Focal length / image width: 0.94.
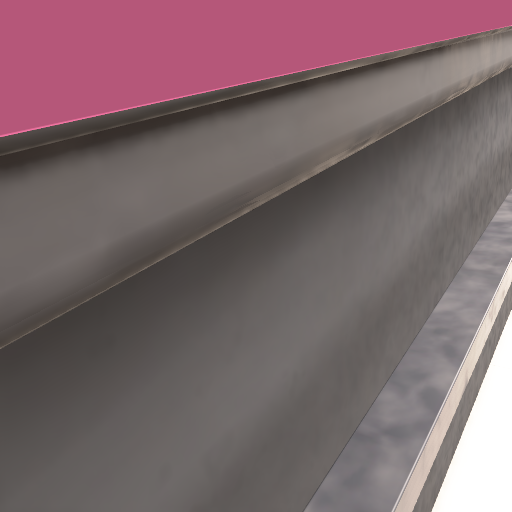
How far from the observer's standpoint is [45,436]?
386 mm

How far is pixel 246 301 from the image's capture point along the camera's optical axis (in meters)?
0.589

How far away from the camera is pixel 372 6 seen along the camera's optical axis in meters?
0.136

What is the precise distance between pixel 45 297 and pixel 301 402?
0.696m

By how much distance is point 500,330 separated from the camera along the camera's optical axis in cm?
221.0

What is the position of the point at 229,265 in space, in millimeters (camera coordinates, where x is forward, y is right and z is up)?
(555, -30, -11)

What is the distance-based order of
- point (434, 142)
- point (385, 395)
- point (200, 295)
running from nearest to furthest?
point (385, 395), point (200, 295), point (434, 142)

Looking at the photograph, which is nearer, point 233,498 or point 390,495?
point 390,495

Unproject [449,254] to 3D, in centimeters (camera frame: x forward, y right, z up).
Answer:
(134.5, 53.6, 0.4)

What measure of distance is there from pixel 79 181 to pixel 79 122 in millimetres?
12

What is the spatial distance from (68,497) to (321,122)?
405 millimetres

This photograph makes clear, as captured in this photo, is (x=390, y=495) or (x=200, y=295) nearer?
(x=390, y=495)

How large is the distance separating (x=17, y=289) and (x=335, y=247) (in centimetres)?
71.9

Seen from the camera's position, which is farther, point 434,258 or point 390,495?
point 434,258

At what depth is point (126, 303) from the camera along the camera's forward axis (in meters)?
0.439

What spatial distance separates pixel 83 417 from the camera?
1.357ft

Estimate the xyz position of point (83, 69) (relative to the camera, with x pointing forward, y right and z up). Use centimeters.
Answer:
(6.5, -2.3, 2.5)

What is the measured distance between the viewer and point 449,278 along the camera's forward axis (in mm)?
1371

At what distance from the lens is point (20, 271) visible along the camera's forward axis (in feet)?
0.229

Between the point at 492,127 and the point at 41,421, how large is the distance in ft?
5.526

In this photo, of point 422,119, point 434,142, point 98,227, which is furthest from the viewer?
point 434,142

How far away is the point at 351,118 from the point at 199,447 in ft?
1.571

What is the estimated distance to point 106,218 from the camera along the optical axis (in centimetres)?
8.1
